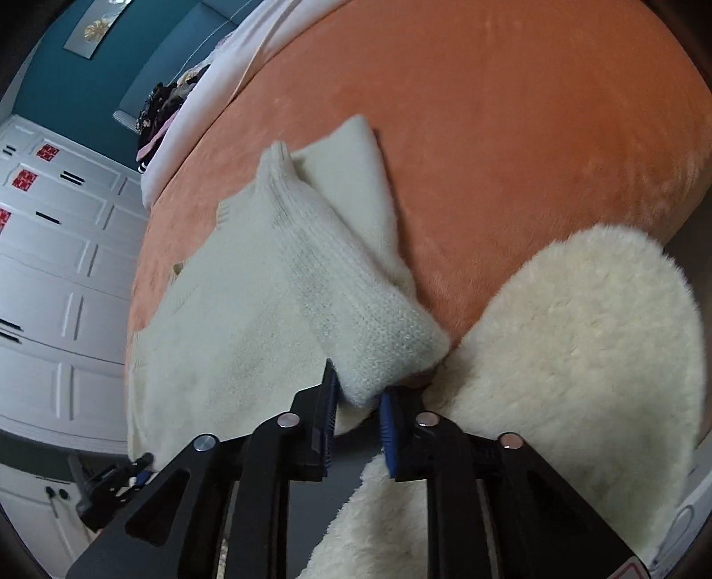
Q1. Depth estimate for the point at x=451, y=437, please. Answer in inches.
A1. 2.7 inches

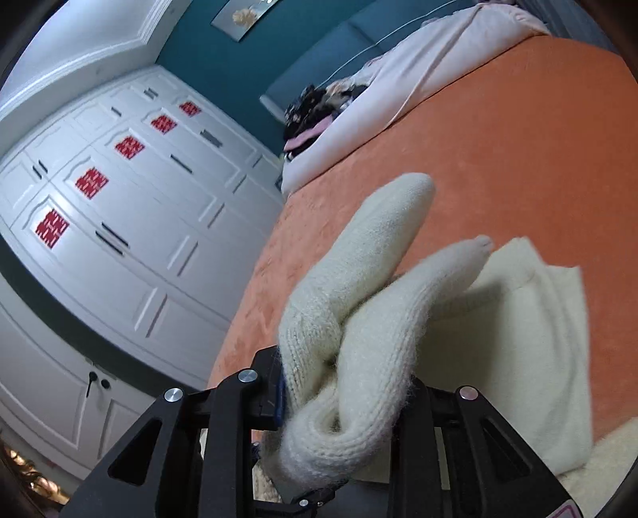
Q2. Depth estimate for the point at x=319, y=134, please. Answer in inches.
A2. 41.0 inches

